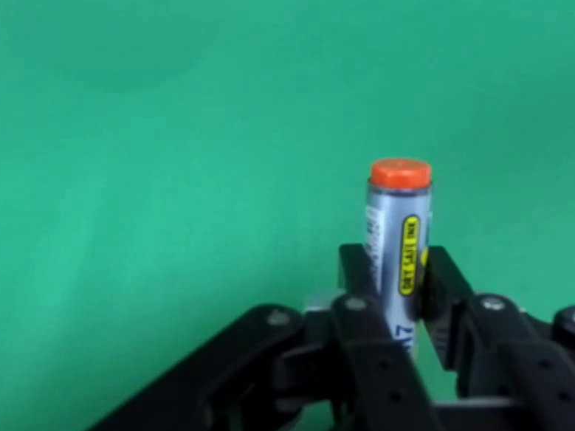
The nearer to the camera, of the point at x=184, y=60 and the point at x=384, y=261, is the point at x=384, y=261.
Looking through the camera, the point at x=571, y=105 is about 34 cm away.
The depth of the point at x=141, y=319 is 34 cm.
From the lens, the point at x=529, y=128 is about 34 cm away.
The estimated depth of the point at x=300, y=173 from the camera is 35 cm.
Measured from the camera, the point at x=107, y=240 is 35 cm away.
